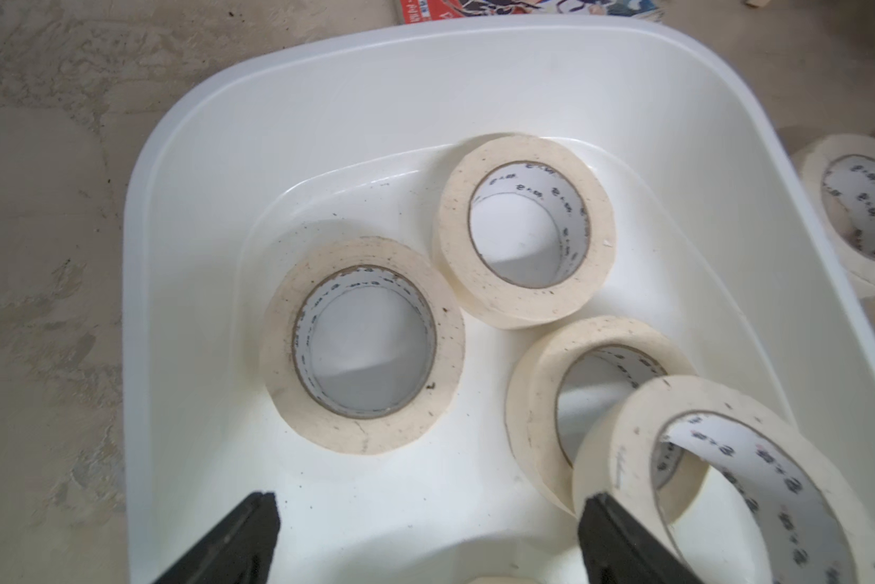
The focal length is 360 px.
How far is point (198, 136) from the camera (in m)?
0.165
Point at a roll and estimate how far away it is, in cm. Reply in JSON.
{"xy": [528, 166], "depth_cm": 23.2}
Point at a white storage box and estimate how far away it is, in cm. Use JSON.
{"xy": [313, 149], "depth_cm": 22.4}
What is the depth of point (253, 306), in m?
0.224
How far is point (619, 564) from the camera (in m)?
0.078
